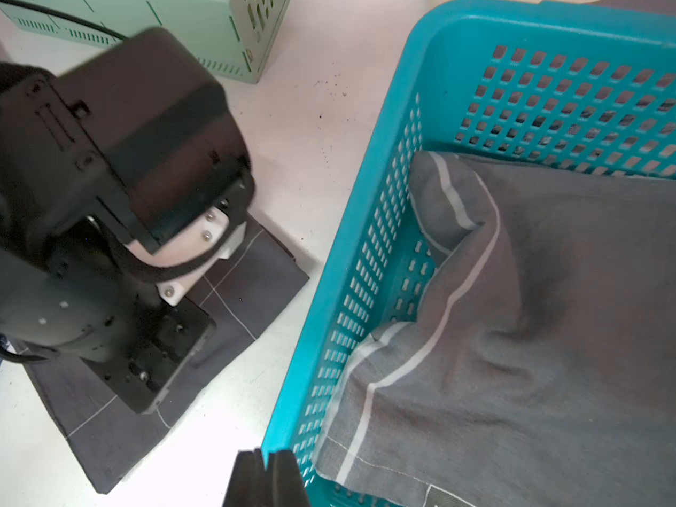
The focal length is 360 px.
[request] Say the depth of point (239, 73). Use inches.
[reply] 13 inches
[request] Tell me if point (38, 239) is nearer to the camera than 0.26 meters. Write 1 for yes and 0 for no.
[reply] 1
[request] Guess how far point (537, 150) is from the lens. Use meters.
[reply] 0.30 meters
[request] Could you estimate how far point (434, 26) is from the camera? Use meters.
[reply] 0.24 meters
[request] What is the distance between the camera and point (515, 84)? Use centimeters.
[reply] 26 centimeters
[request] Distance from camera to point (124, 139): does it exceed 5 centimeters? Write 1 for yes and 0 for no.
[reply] 1
